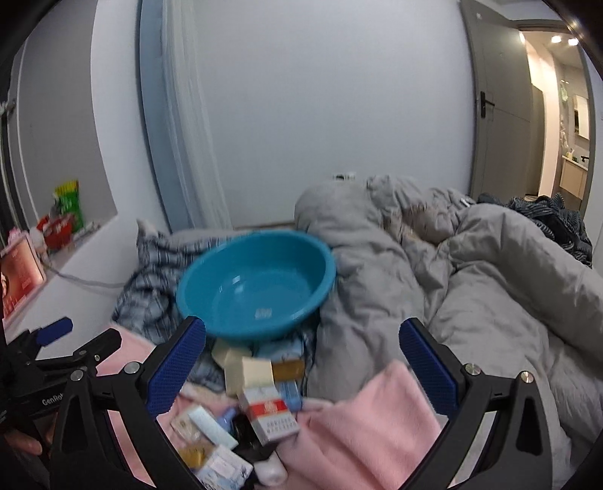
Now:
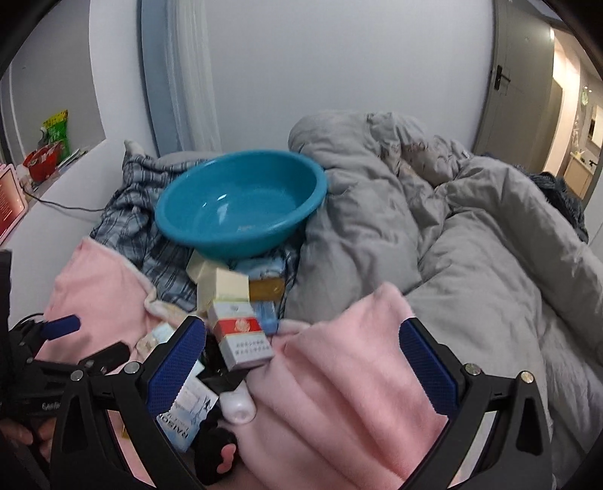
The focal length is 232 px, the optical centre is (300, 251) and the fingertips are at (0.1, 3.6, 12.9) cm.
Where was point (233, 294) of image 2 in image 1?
[259, 379]
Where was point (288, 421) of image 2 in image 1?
[316, 482]
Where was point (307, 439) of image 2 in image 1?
out of view
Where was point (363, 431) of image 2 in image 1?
[378, 486]
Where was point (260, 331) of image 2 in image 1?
[286, 409]
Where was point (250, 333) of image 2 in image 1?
[278, 413]
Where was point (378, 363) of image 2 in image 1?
[389, 433]
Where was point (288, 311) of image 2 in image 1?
[310, 390]
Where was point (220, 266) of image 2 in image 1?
[244, 354]
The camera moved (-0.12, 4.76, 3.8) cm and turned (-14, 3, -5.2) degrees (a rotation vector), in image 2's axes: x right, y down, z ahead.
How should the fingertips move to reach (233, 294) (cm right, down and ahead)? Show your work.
In image 1: (259, 379)
Lens distortion: too large to triangulate
Depth by eye ≈ 31.2 cm
Right of the camera ≈ -9.4 cm
Down from the camera ≈ 5.9 cm
From the fingertips = (right, down, depth) − fingertips = (-9.4, 5.9, 31.2) − (0.1, 3.6, 12.9) = (-9.5, 2.3, 18.3) cm
Between the fingers? no
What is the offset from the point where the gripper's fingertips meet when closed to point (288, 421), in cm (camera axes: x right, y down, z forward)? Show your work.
In image 1: (316, 482)
Lens distortion: too large to triangulate
Depth by eye ≈ 15.1 cm
Right of the camera ≈ -1.0 cm
Down from the camera ≈ 13.7 cm
From the fingertips = (right, down, depth) − fingertips = (-1.0, 13.7, 15.1) − (0.1, 3.6, 12.9) = (-1.1, 10.1, 2.2) cm
Between the fingers? no
